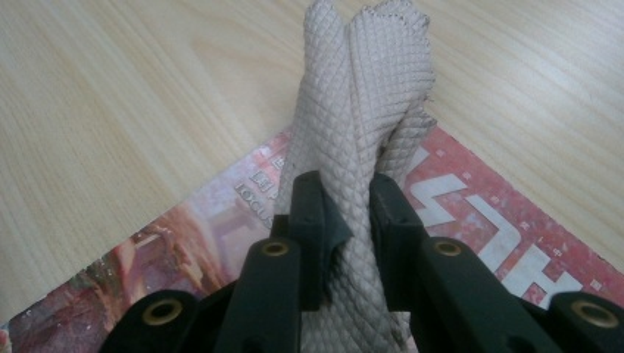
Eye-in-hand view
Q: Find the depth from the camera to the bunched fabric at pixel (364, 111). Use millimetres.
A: 92 millimetres.
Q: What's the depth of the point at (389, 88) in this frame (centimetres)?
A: 9.8 centimetres.
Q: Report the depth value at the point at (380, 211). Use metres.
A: 0.076 metres.
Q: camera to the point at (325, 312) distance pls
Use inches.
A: 3.0 inches.
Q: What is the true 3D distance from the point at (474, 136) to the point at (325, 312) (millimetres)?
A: 105 millimetres.
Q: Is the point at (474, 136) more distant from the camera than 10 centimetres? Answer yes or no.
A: Yes.
